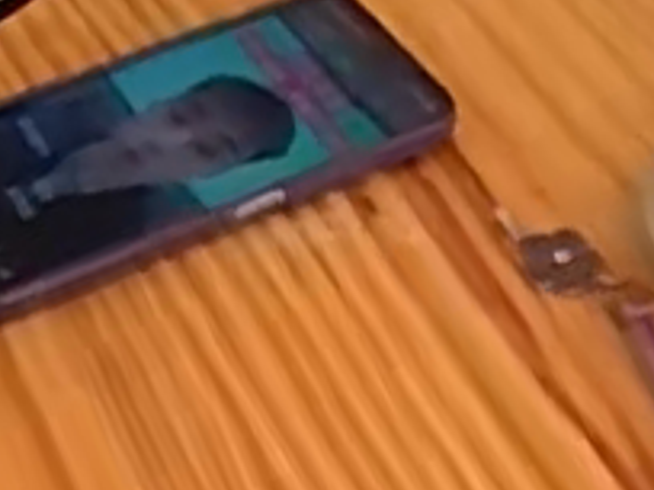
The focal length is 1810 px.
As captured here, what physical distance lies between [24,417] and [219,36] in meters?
0.147

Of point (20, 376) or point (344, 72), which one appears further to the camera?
point (344, 72)

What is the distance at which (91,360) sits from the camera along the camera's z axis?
1.593ft

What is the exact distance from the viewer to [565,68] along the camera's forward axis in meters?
0.595

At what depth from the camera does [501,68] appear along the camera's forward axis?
0.591 meters

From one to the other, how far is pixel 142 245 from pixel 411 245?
7.8 centimetres

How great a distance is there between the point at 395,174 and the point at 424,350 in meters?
0.063

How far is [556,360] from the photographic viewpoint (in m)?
0.498

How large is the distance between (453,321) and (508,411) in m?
0.031

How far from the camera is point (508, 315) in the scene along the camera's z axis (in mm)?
506

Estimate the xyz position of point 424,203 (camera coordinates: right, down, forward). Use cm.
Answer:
(2.8, -1.2, 53.2)

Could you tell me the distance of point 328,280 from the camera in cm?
51.1

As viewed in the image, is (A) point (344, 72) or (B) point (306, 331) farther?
(A) point (344, 72)

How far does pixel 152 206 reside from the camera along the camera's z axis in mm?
519

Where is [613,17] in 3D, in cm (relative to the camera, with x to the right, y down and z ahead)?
(9.7, -7.7, 61.3)

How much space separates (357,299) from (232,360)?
42 millimetres

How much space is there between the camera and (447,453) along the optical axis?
477 millimetres

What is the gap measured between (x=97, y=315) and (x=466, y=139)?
0.412 feet

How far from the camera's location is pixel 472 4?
60.7cm

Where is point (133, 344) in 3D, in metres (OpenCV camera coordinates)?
(-0.053, 0.027, 0.489)
